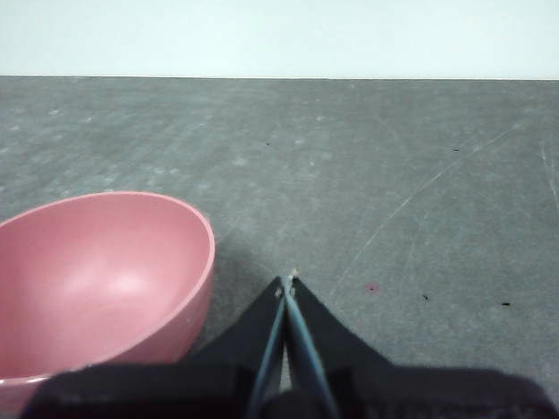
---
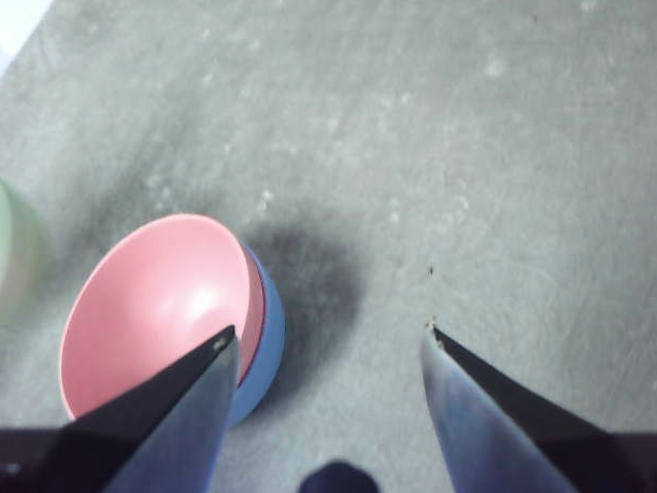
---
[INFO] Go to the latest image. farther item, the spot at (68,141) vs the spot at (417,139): the spot at (68,141)
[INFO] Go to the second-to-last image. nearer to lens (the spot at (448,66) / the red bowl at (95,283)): the red bowl at (95,283)
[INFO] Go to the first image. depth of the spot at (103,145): 528 mm
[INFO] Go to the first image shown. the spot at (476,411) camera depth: 53 mm
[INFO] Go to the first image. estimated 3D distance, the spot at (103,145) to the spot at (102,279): 295 mm
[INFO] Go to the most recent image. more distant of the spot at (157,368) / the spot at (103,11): the spot at (103,11)
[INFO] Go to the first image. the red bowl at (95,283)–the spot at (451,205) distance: 308 mm
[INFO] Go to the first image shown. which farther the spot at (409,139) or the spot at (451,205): the spot at (409,139)
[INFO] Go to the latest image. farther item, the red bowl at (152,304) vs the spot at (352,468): the red bowl at (152,304)
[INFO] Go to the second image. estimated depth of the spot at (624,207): 315 mm
